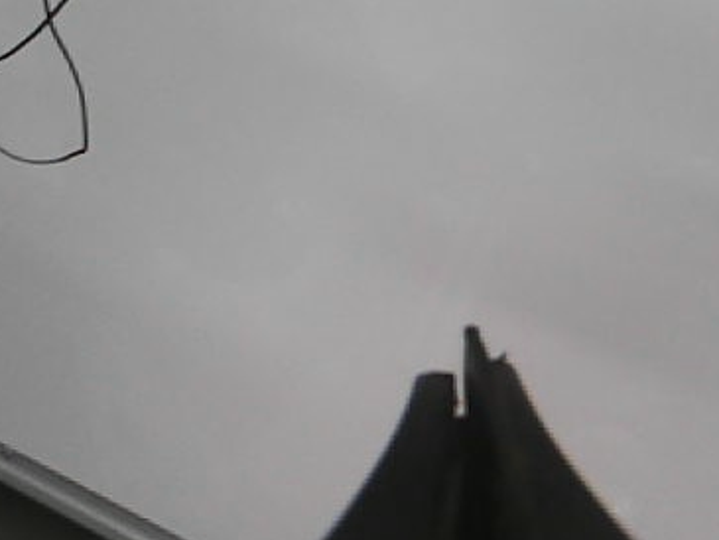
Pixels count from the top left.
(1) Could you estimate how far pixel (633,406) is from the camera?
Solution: approximately 352 millimeters
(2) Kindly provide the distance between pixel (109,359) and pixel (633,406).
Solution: approximately 242 millimeters
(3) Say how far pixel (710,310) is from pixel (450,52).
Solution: approximately 132 millimeters
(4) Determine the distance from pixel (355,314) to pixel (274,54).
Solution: approximately 110 millimeters
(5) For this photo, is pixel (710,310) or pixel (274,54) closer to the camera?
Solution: pixel (710,310)
